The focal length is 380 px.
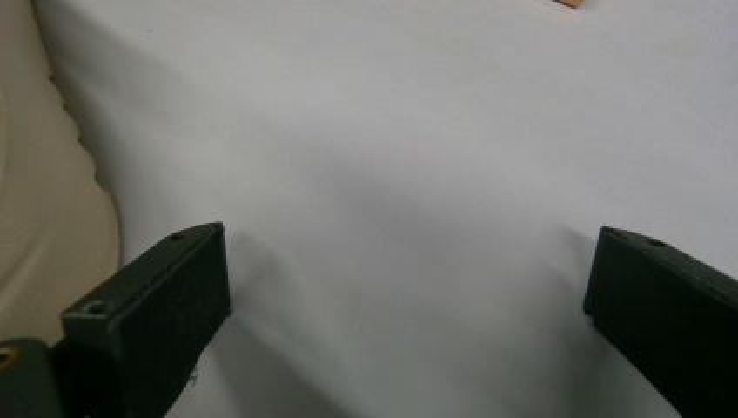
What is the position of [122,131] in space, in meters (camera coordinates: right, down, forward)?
(-0.086, -0.027, 0.132)

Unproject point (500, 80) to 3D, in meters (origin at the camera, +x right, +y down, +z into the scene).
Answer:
(0.048, -0.046, 0.137)

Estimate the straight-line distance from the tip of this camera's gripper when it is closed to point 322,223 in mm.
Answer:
25

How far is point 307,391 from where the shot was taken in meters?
0.109

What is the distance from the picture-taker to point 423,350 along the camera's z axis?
111mm

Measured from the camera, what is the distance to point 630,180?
0.405 ft

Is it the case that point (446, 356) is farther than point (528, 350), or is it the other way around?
point (446, 356)

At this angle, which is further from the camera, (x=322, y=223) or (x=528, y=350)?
(x=322, y=223)

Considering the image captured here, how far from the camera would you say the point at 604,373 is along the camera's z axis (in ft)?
0.290

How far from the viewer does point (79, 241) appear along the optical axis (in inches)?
3.42

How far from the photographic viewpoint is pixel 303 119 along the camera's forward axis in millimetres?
132

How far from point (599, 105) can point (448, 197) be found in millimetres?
65

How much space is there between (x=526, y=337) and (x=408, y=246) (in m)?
0.042

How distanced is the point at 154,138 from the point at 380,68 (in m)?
0.084

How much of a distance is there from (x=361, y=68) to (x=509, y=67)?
5.5cm

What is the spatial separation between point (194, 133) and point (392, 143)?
69mm

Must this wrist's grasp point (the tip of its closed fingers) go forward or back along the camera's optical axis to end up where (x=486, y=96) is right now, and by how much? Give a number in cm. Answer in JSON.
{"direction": "forward", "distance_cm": 2.2}

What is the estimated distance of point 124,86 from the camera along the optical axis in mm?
138

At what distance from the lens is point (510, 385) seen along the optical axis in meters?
0.088

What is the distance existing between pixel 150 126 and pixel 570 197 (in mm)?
145

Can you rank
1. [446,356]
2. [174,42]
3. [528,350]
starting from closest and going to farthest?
[528,350]
[446,356]
[174,42]

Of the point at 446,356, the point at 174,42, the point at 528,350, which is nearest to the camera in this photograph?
the point at 528,350

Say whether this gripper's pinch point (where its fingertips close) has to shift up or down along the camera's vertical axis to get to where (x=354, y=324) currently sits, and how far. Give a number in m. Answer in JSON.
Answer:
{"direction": "down", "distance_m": 0.028}

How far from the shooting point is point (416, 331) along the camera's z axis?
4.42 inches

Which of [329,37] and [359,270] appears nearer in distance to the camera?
[359,270]

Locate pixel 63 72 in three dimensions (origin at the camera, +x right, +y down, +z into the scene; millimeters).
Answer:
(-113, -51, 140)

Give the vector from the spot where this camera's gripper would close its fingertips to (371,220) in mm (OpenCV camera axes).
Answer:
(-8, -3, 9)
